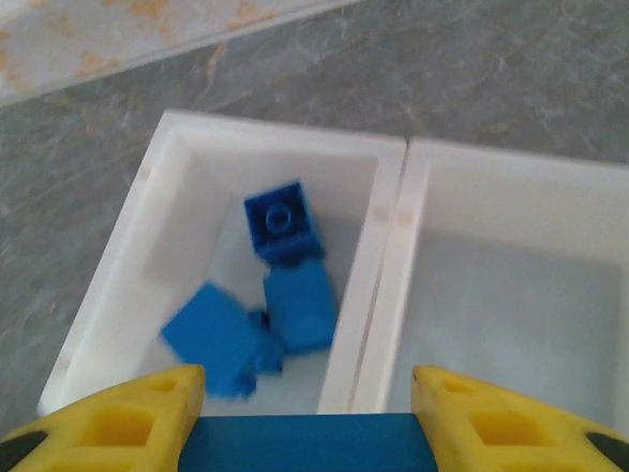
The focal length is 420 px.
If you measured straight from the surface at (607, 123) to the surface at (338, 375) with a ruler, what would you get? Looks like 21.8 cm.
If you measured straight from the surface at (408, 186) to the surface at (460, 205) with a ruler, what would you get? Looks like 3.9 cm.
If you measured straight from the surface at (468, 339) to the surface at (367, 167) with a ruler, what would you get? Looks like 10.5 cm.
Depth reading at the surface at (497, 281)? Approximately 22.1 cm.
